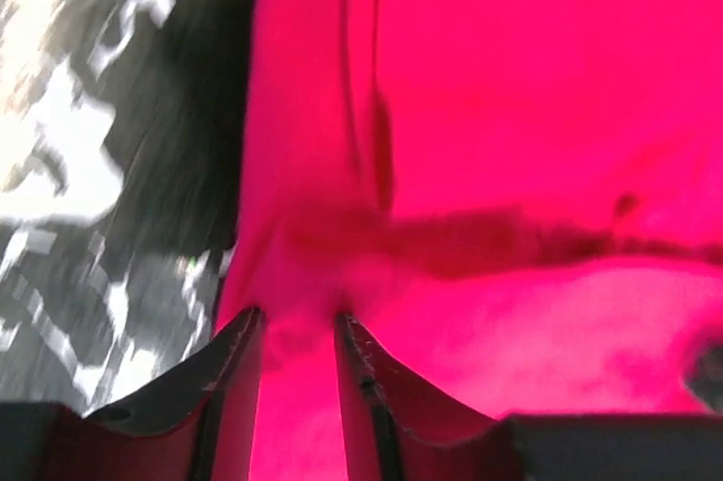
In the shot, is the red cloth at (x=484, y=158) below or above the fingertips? Above.
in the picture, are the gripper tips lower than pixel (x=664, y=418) No.
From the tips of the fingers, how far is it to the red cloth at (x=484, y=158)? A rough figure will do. Roughly 7 cm.
